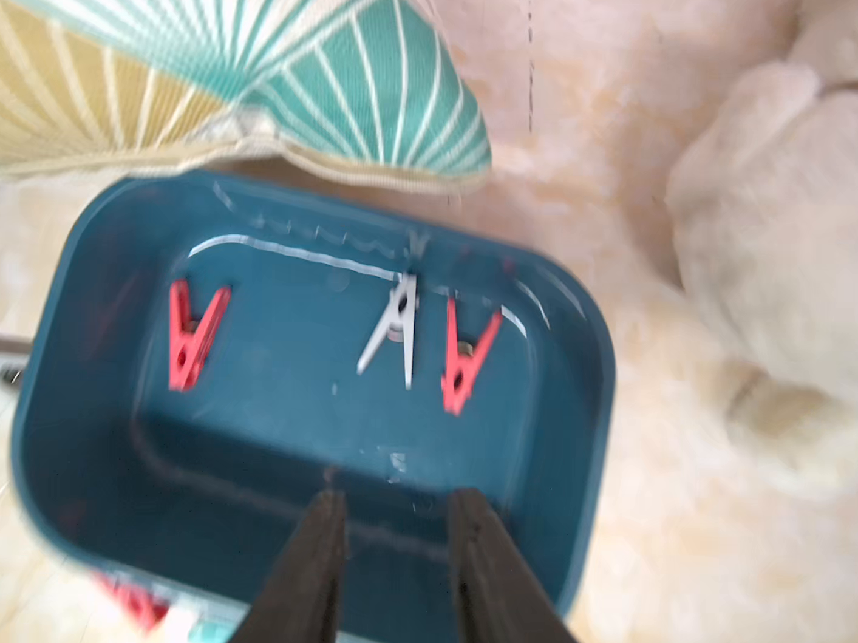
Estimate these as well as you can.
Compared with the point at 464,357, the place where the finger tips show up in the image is lower.
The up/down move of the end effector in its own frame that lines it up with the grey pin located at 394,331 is 34 millimeters down.
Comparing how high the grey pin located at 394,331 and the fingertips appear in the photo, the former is higher.
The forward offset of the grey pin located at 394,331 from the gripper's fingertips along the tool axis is 135 millimeters.
